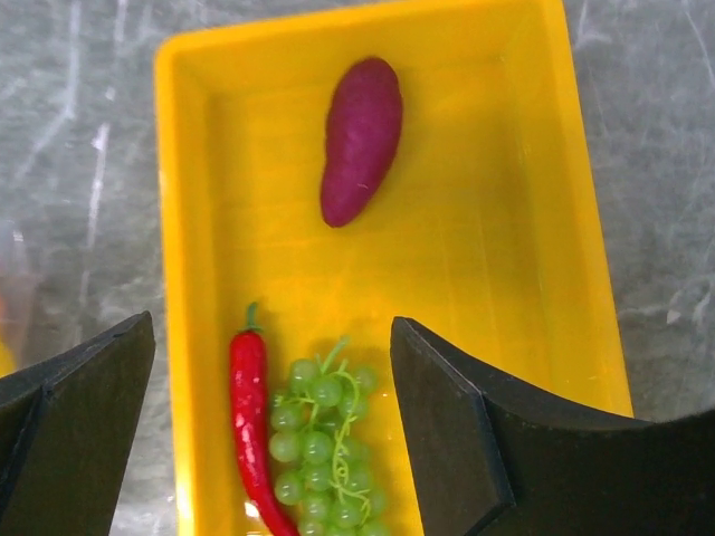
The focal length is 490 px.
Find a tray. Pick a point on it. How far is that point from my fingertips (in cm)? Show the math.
Where the fingertips would meet: at (272, 326), depth ≈ 14.9 cm
Tray: at (468, 254), depth ≈ 32.4 cm
Ahead = object depth - fingertip depth = 32.4 - 14.9 = 17.5 cm
Right of the fingertips ≈ 12.4 cm
Down from the fingertips ≈ -2.7 cm
Total distance = √(ahead² + right² + down²) = √(17.5² + 12.4² + (-2.7)²) = 21.6 cm
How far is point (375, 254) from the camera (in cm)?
33.2
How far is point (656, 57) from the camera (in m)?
0.327
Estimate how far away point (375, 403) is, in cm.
31.9
